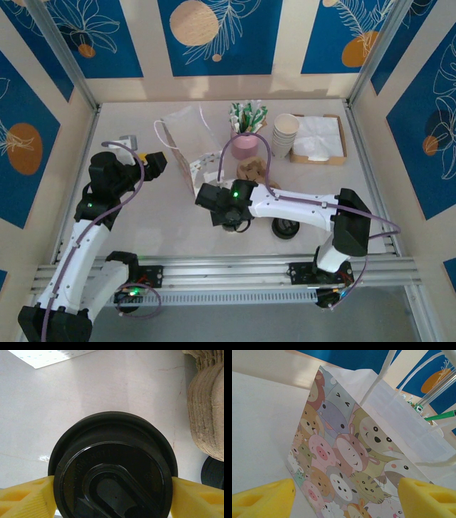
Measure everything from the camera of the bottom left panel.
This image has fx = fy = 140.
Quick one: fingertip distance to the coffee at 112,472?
1.7 centimeters.
